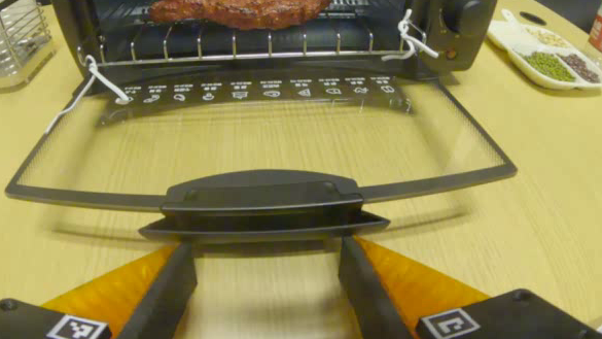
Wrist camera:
Q: Estimate the camera's range to the food at (242, 5).
A: The camera is 19.4 cm from the food at (242, 5).
Q: Distance, the door handle at (262, 201) to the food at (242, 5)?
A: The distance is about 15.1 cm.
Q: Let me know the depth of the spot at pixel (20, 79).
A: Somewhere near 26.3 cm.
Q: When you look at this picture and think about how far things are from the camera, which would you say is nearer, the door handle at (262, 201) or the spot at pixel (335, 90)?
A: That's the door handle at (262, 201).
Q: depth from camera for the spot at pixel (355, 218)
A: Maybe 15.6 cm.
